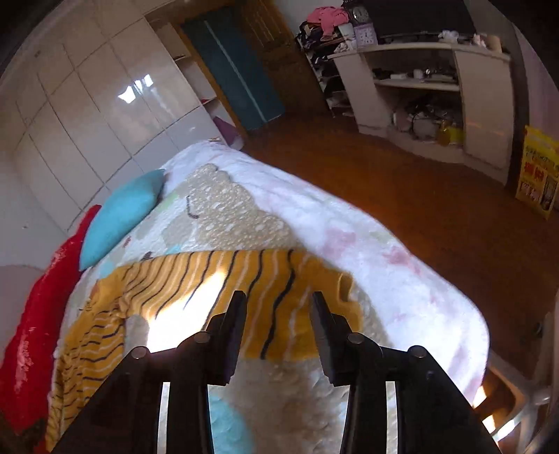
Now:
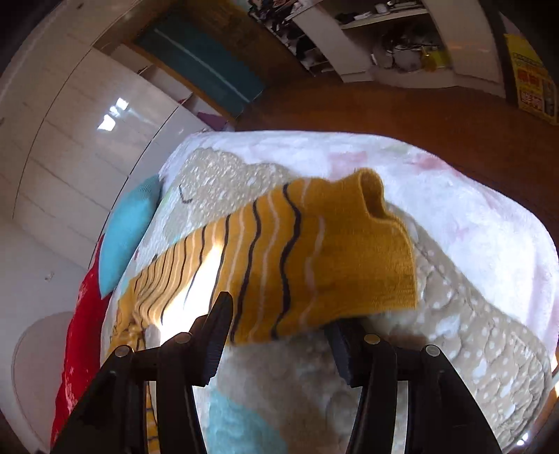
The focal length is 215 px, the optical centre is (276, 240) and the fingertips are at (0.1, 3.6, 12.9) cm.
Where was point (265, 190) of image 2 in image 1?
[269, 240]
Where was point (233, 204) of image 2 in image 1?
[240, 241]
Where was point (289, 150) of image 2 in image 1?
[297, 211]
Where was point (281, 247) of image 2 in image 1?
[275, 295]
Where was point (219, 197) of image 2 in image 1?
[227, 228]
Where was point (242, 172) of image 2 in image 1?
[253, 214]
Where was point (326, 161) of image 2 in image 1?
[323, 234]
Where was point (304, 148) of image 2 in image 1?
[309, 213]
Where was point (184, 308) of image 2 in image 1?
[181, 314]
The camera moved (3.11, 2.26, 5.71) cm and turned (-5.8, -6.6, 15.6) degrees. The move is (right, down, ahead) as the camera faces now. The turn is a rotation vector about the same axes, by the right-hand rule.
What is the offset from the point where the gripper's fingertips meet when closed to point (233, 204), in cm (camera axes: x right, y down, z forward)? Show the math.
Match in image 1: (240, 241)
Lens distortion: small
Without the rotation = (240, 241) rotated by (5.8, 6.6, -15.6) degrees = (263, 226)
Parallax in x = 263 - 233 = 30 px
Pixels from centre = 263 - 276 = -13 px
Depth = (focal length × move right - pixels from centre × move ahead) / parallax = (215 × 3.11 - (-13) × 5.71) / 30 = (668.65 - (-74.23)) / 30 = 742.88 / 30 = 24.8 cm
Right of the camera = (x - centre x) × depth / focal length = (233 - 276) × 24.8 / 215 = -5.0 cm
Down from the camera = (y - centre y) × depth / focal length = (204 - 240) × 24.8 / 215 = -4.2 cm
From the fingertips = (right, down, depth) - fingertips = (-5.0, -4.2, 24.8) - (0.1, 3.6, 12.9) = (-5.1, -7.8, 11.9) cm
Between the fingers? no
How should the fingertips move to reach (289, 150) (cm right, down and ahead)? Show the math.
Match in image 1: (297, 211)
Lens distortion: too large to triangulate
Depth ≈ 22.9 cm
Right of the camera ≈ 1.6 cm
Down from the camera ≈ -10.2 cm
From the fingertips = (right, down, depth) - fingertips = (1.6, -10.2, 22.9) - (0.1, 3.6, 12.9) = (1.5, -13.8, 10.0) cm
Between the fingers? no
